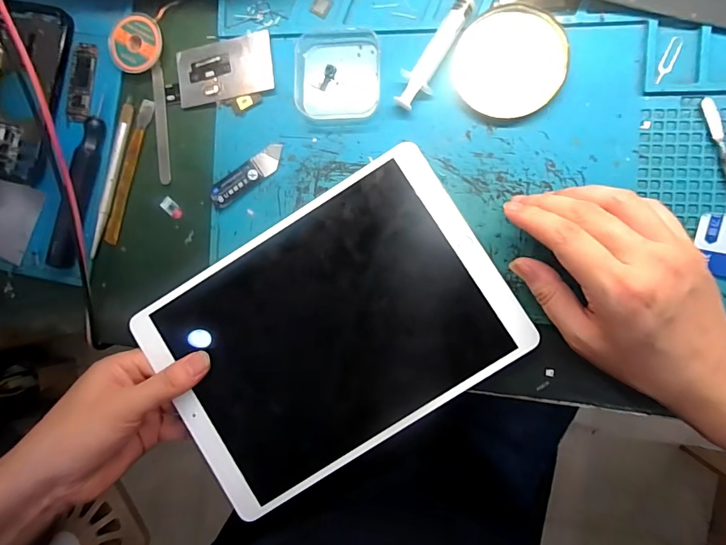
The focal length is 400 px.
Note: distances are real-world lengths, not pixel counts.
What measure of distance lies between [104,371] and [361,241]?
0.662 feet

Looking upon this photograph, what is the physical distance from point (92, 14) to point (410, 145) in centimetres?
28.9

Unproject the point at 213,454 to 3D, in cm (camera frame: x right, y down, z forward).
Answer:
(-10.8, 13.2, 29.1)

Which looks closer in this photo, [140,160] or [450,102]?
[450,102]

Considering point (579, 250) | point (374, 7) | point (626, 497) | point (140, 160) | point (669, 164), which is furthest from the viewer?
point (626, 497)

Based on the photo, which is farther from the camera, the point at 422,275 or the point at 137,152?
the point at 137,152

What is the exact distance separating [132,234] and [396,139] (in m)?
0.23

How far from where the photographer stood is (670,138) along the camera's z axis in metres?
0.27

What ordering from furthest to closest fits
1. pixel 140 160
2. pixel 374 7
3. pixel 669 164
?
pixel 140 160 > pixel 374 7 > pixel 669 164

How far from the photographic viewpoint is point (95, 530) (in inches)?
44.12

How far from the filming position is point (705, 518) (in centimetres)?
94.6

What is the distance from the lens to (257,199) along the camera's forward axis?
31.8cm

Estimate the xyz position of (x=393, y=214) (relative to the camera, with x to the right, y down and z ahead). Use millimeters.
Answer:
(22, -42, 292)

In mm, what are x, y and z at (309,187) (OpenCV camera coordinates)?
(-42, -66, 312)

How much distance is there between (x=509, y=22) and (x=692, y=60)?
123 millimetres

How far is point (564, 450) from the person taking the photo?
3.327 ft

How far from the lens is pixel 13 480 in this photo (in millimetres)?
236

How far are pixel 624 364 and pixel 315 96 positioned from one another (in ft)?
0.90

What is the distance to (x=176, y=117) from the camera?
0.33 meters

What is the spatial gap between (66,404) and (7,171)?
219 millimetres

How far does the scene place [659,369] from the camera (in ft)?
0.72

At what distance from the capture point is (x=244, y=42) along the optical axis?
1.020 feet

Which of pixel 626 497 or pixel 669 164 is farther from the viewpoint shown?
pixel 626 497
